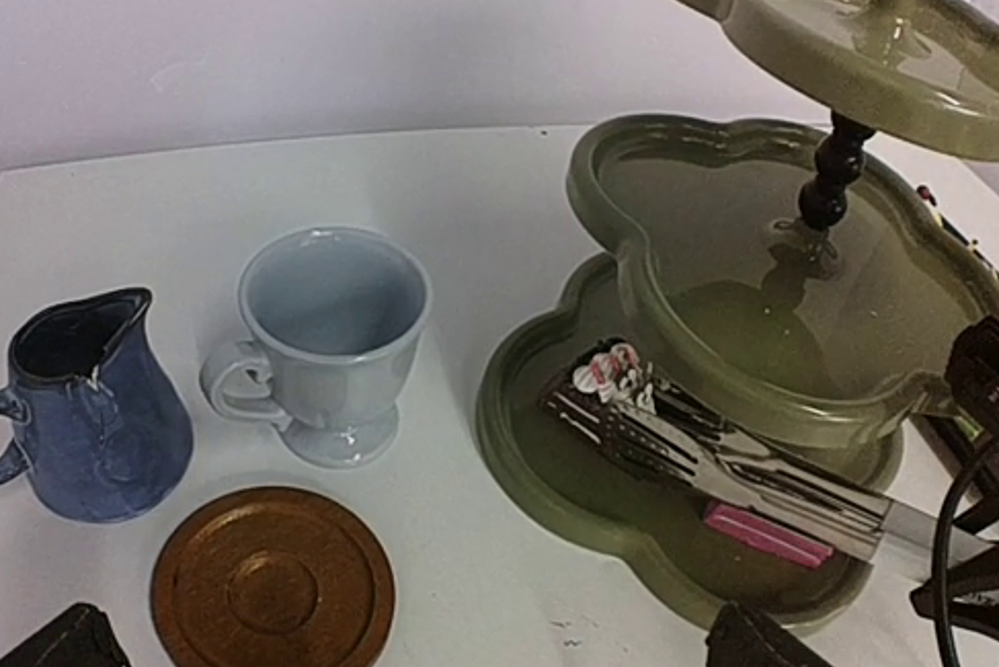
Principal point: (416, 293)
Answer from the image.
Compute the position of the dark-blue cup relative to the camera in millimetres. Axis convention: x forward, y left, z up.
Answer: (279, 143, -50)
